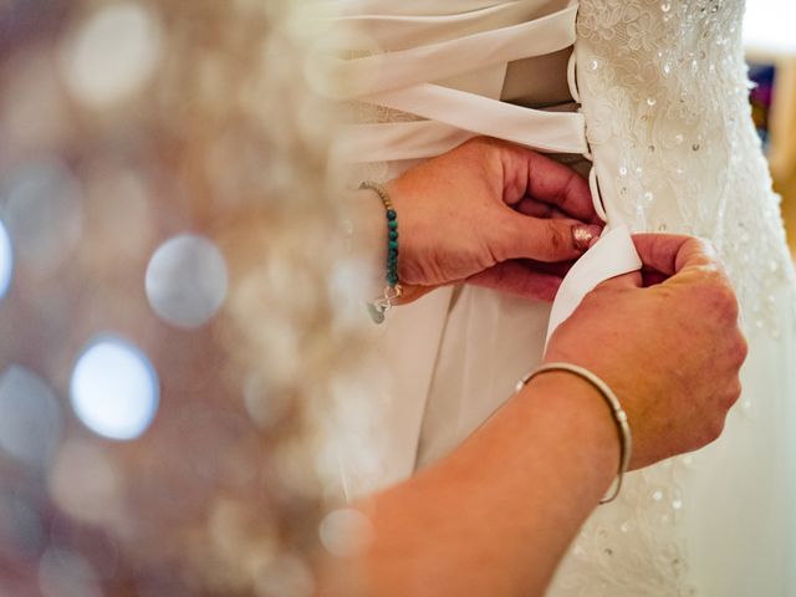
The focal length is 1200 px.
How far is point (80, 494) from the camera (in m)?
0.324
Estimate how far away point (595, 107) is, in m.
0.536
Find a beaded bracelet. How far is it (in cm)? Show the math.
Position in the image: (392, 256)
Endpoints: (383, 187), (383, 321)
Span in the image = 321 - 187 = 134 px
Actual span ≈ 6.6 cm
Distance = focal length * actual span / span in the image = 1200 * 6.6 / 134 = 59.1 cm
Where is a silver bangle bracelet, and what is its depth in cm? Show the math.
Position in the image: (613, 409)
Endpoints: (561, 363), (629, 463)
Span in the image = sqrt((629 - 561)^2 + (463 - 363)^2) = 121 px
Actual span ≈ 4.4 cm
Distance = focal length * actual span / span in the image = 1200 * 4.4 / 121 = 43.6 cm
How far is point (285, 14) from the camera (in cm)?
34.4
